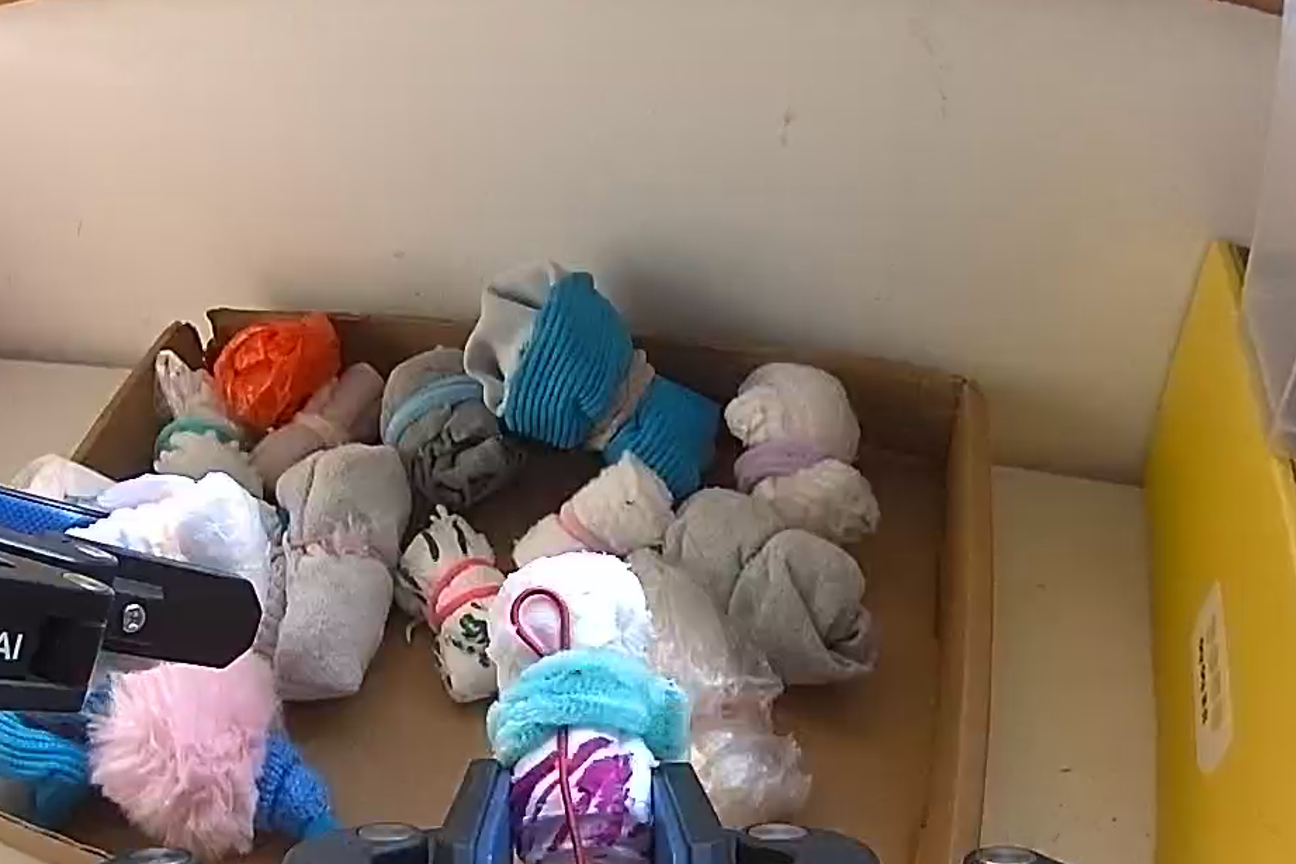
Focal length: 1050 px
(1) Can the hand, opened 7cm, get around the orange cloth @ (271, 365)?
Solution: Yes.
